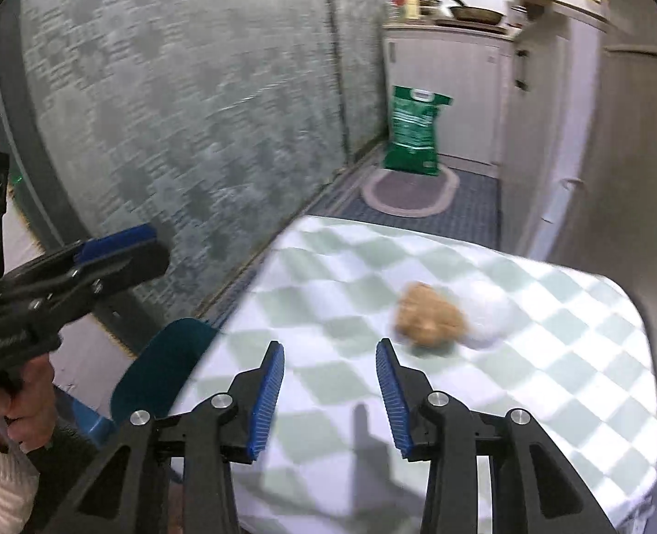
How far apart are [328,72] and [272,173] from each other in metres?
0.419

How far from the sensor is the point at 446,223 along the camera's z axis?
0.956 meters

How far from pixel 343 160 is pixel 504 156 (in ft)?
2.392

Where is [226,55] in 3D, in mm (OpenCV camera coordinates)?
(-211, -440, 436)

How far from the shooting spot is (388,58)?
1.035 m

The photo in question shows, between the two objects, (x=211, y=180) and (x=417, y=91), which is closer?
(x=211, y=180)

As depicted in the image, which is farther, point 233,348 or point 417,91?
point 417,91

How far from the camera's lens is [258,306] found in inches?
7.14

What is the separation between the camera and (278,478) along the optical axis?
0.102 metres

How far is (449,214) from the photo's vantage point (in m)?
0.996

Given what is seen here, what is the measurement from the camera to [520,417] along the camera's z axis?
0.195 ft

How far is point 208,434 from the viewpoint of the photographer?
0.060 metres

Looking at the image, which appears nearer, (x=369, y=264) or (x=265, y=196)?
(x=369, y=264)

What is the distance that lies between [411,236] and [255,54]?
0.590 m

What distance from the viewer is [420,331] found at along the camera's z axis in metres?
0.157

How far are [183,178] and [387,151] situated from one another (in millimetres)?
1066

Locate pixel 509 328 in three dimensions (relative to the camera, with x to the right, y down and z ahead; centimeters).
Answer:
(11.8, 3.9, 15.5)

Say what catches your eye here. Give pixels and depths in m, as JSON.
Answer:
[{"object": "green-and-white checked cloth", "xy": [538, 377], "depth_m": 0.126}, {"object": "teal bin", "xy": [164, 368], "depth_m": 0.401}]
